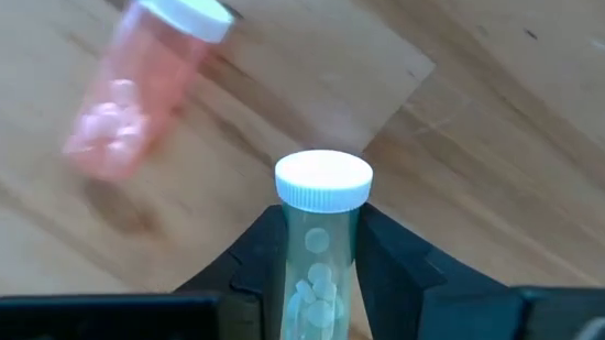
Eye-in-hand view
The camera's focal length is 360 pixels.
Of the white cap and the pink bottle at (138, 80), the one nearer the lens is the white cap.
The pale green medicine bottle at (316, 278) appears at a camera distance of 9 cm.
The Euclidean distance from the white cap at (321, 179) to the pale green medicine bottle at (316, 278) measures 3 cm.
